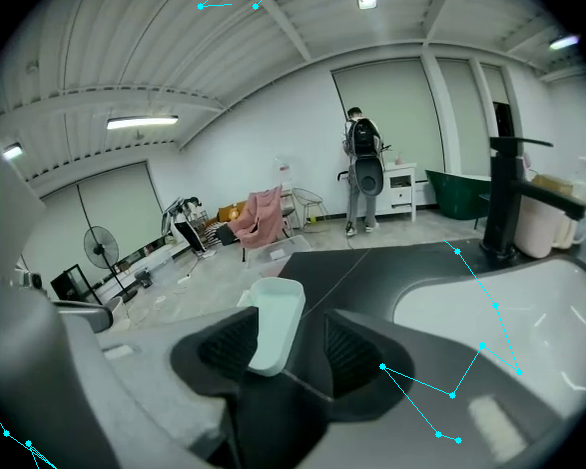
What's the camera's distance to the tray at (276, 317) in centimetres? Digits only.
19
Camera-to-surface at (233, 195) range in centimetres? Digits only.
335
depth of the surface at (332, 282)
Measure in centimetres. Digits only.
23
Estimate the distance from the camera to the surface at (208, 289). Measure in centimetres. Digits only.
164
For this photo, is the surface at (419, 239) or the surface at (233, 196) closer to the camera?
surface at (419, 239)
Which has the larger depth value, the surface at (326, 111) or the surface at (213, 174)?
surface at (213, 174)
